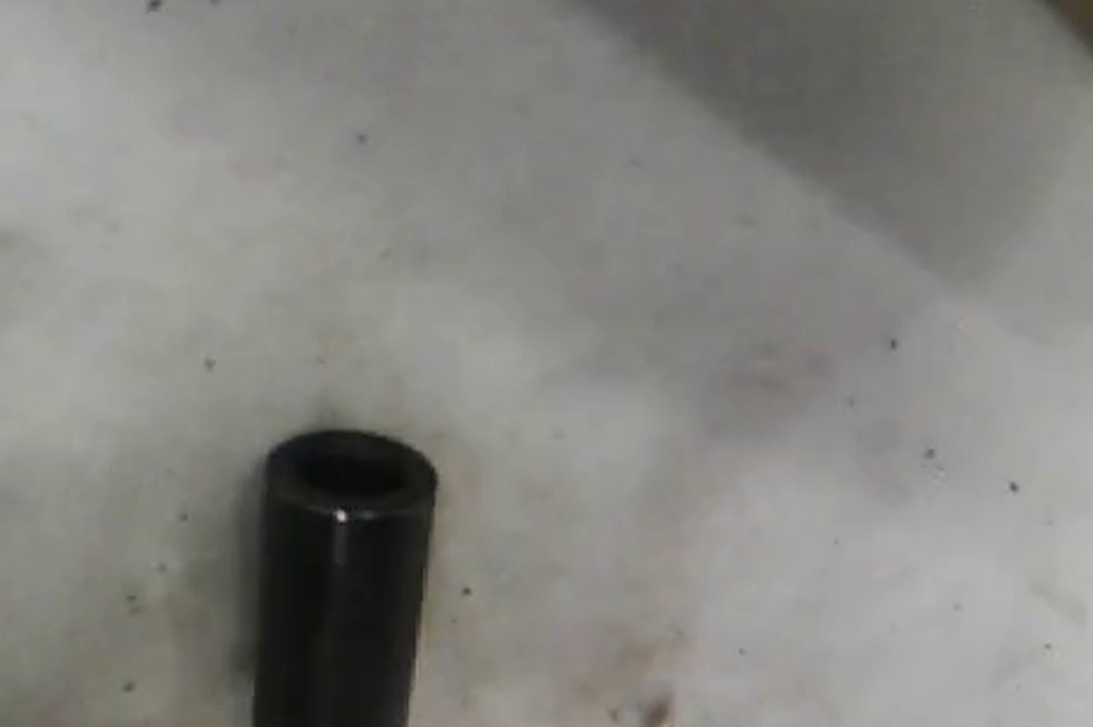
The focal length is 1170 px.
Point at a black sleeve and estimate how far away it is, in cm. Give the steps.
Location: (343, 599)
Edge pixels: (257, 595), (420, 610)
Size in the image = sqrt((420 - 257)^2 + (610 - 595)^2) = 164 px
True size: about 1.8 cm
Distance from the camera = focal length * true size / size in the image = 1170 * 1.8 / 164 = 12.8 cm
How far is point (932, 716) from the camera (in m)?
0.194
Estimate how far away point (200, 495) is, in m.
0.129
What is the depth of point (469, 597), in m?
0.149
